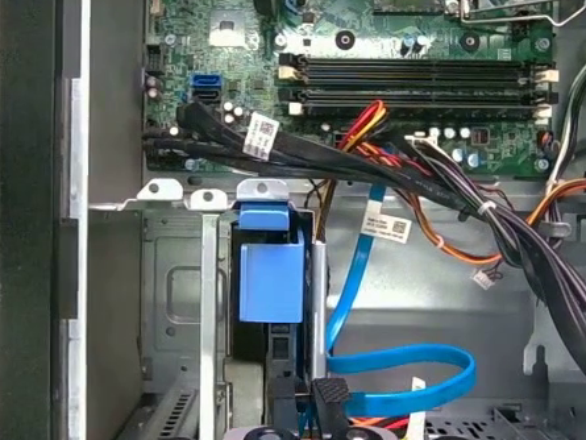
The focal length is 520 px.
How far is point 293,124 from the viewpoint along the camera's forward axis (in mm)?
312

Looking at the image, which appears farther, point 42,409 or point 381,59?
point 381,59

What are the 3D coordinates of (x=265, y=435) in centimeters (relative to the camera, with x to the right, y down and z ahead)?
(-0.6, 4.8, 11.7)

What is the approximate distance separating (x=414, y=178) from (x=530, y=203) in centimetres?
10.5

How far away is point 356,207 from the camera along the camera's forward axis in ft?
1.084

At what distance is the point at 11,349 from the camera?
0.512 feet

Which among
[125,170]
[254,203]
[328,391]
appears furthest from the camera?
[125,170]

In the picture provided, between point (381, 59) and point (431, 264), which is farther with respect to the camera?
point (431, 264)

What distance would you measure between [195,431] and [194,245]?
11.0 cm

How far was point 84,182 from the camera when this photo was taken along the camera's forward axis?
16.2cm

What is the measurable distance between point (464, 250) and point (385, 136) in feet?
0.318

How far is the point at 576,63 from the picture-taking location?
32.3 centimetres

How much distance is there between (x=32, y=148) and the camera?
0.155 m

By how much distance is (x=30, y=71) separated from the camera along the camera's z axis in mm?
154

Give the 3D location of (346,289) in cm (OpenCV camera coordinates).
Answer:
(2.8, 3.6, 27.5)

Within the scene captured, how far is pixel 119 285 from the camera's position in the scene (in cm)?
27.2

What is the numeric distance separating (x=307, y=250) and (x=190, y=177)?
0.513ft
